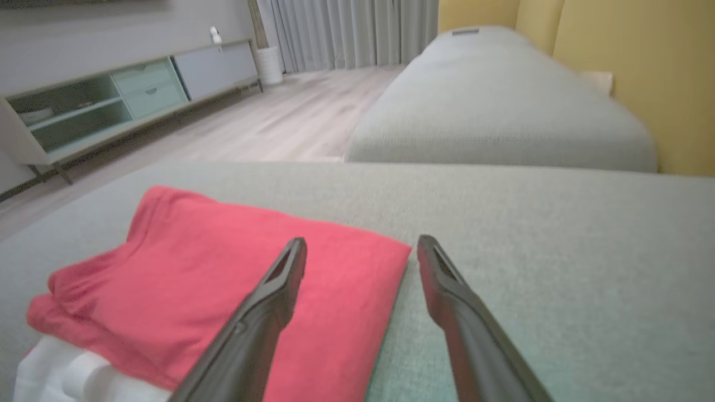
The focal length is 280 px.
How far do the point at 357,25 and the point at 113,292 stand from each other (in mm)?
3887

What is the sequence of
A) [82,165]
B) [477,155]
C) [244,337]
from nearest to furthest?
[244,337], [477,155], [82,165]

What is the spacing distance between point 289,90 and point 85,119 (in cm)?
174.8

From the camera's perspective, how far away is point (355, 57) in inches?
135.35

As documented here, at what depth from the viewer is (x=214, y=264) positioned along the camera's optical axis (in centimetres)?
17.3

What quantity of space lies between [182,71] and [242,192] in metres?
2.305

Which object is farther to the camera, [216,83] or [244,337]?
[216,83]

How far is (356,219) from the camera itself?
247 mm

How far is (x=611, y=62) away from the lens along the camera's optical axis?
656 mm

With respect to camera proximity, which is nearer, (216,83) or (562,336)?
(562,336)

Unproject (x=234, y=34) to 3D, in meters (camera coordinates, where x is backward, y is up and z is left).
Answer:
(-2.912, 2.038, 1.330)

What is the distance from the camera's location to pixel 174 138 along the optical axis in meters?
1.936

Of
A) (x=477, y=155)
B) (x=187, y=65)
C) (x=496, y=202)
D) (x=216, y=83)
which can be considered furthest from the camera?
(x=216, y=83)

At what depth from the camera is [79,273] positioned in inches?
6.88

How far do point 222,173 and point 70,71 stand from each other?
2.232 meters

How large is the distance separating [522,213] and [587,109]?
43.7cm

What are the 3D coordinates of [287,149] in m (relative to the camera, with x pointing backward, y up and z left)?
(-1.483, 0.397, 0.381)

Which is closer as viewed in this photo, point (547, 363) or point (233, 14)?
point (547, 363)

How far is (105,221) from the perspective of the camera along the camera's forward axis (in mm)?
320

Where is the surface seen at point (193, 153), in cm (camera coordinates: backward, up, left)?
(-161.9, 41.1, 97.7)

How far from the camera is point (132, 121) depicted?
1760 mm

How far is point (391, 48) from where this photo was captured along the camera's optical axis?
326.2 centimetres

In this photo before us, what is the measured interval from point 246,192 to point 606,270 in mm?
339
